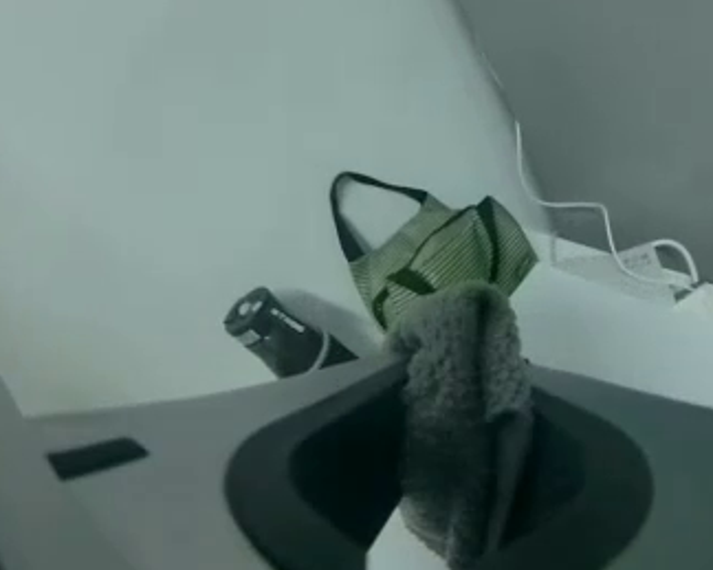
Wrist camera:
The spot at pixel (709, 269) vs the spot at pixel (606, 229): is the first one farther from the camera? True or false?
False

From this vantage point, how far off is the spot at pixel (509, 218)? Round it. Reply in plain English.
Close to 0.38m.

How far does the spot at pixel (414, 38) lie from the point of view of this shot? Round it. Reply in plain English.
Roughly 0.40m from the viewpoint.

